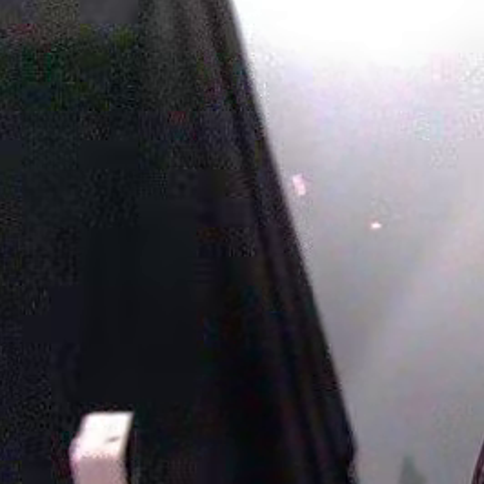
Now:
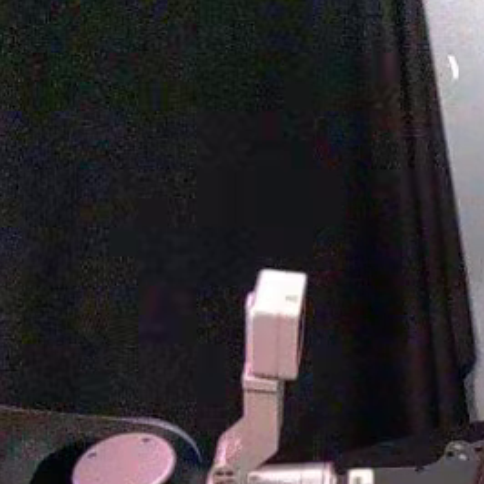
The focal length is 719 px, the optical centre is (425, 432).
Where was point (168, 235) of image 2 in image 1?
[32, 366]
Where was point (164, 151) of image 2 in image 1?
[22, 286]
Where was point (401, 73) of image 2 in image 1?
[251, 194]
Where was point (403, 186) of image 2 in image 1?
[264, 296]
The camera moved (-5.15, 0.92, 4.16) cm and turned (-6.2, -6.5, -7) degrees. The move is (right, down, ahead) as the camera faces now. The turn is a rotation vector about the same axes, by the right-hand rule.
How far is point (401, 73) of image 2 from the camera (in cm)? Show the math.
Same point in image 1: (251, 194)
Lens distortion: small
With the camera's turn undone = (251, 194) rotated by (6.2, 6.5, 7) degrees = (365, 94)
Parallax in x = 365 - 401 = -36 px
Pixels from centre = 365 - 425 = -60 px
Depth = (focal length * move right - pixels from centre * move ahead) / parallax = (719 * (-5.15) - (-60) * 4.16) / (-36) = (-3702.85 - (-249.6)) / (-36) = -3453.25 / (-36) = 95.9 cm
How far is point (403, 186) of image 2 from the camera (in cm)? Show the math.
Same point in image 1: (264, 296)
Lens distortion: small
With the camera's turn undone = (264, 296) rotated by (6.2, 6.5, 7) degrees = (367, 203)
Parallax in x = 367 - 403 = -36 px
Pixels from centre = 367 - 425 = -58 px
Depth = (focal length * move right - pixels from centre * move ahead) / parallax = (719 * (-5.15) - (-58) * 4.16) / (-36) = (-3702.85 - (-241.28)) / (-36) = -3461.57 / (-36) = 96.2 cm
